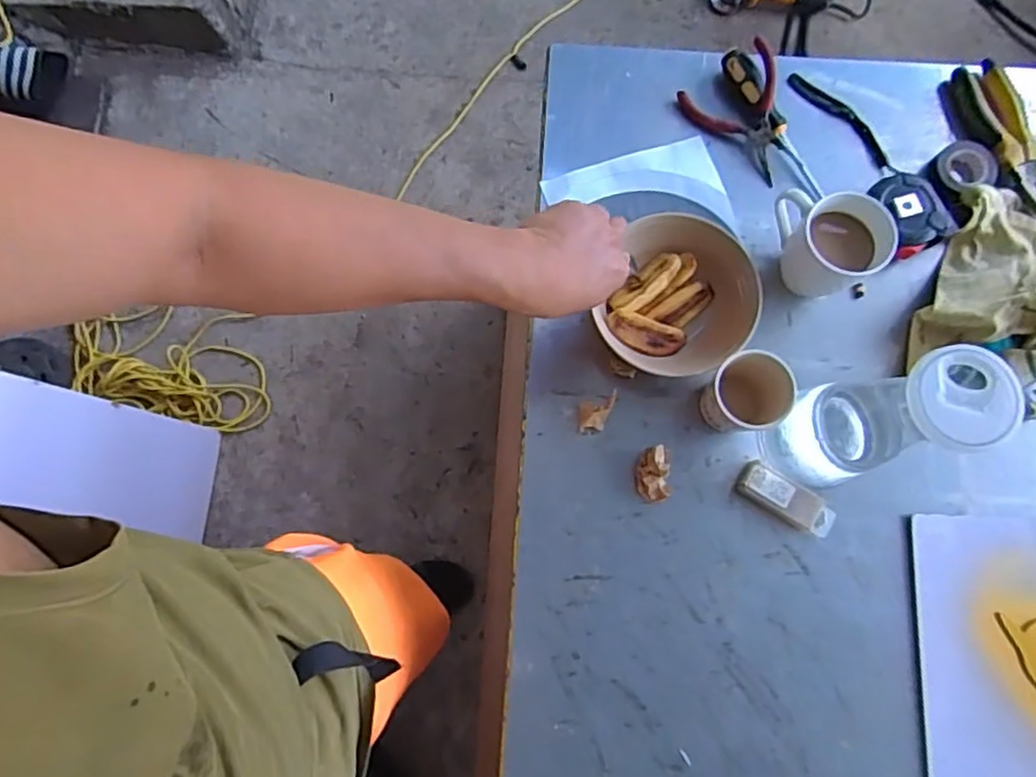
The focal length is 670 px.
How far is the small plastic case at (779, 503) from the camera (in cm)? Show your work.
Edges: (740, 473), (832, 526)
Real size ≈ 10.6 cm
Size in the image = √((832 - 740)² + (526 - 473)²) = 106 px
Distance from the camera = focal length · real size / size in the image = 670 · 10.6 / 106 = 67.0 cm
